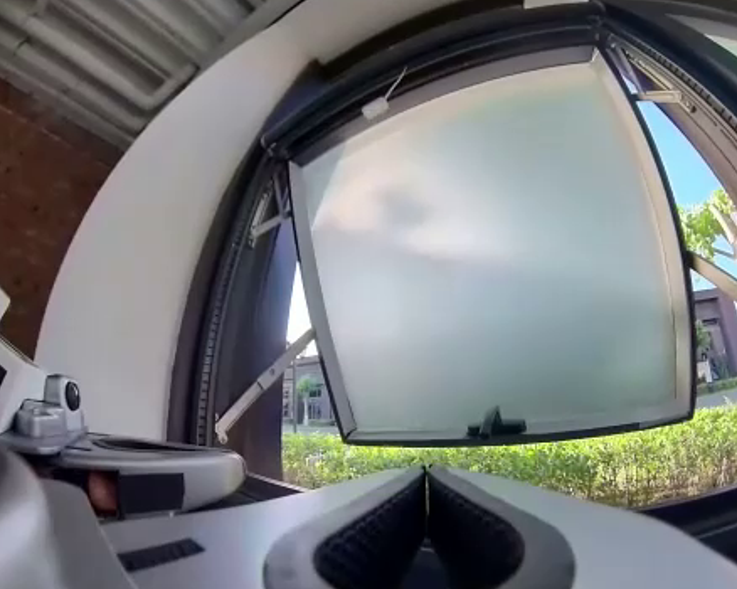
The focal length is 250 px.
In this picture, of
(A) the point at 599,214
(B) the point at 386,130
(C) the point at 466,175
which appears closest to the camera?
(A) the point at 599,214

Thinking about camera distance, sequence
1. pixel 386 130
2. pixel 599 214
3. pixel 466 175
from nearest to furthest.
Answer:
1. pixel 599 214
2. pixel 466 175
3. pixel 386 130

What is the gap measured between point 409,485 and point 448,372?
448 mm

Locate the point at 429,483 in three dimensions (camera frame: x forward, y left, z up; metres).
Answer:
(0.085, -0.022, -0.078)

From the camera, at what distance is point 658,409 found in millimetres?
241

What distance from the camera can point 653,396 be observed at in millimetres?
255

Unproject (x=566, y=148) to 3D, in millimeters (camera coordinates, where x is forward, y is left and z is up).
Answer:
(378, -358, 305)

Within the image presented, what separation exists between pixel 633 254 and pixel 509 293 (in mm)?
251

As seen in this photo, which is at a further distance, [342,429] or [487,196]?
[342,429]

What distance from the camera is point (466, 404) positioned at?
0.464 metres

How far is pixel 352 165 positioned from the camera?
64.0 cm

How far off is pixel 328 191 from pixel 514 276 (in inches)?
19.89

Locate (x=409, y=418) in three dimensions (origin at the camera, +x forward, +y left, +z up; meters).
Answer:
(0.537, -0.087, -0.285)

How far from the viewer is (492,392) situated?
17.22 inches

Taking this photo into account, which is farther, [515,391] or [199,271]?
[199,271]

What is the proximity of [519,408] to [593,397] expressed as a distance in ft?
0.486

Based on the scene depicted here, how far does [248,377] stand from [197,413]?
4.99 inches

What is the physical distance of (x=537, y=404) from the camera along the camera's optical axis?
1.257 feet

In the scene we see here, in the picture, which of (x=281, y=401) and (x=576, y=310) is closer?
(x=576, y=310)

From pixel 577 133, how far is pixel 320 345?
0.738 m

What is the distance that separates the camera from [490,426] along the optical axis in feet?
1.363

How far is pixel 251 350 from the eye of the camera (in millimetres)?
514

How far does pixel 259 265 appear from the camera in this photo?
1.903ft
